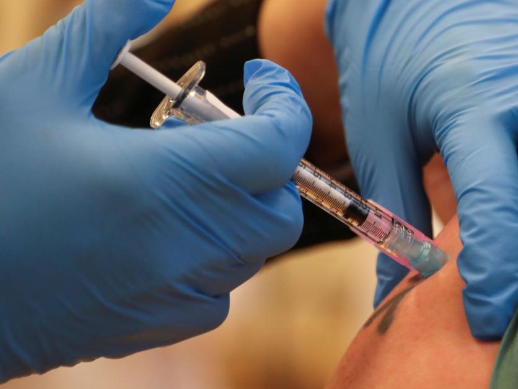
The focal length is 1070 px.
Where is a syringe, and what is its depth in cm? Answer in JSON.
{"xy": [304, 175], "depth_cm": 30.2}
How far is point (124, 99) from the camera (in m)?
0.437
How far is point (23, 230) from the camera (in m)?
0.262
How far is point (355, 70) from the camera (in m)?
0.362
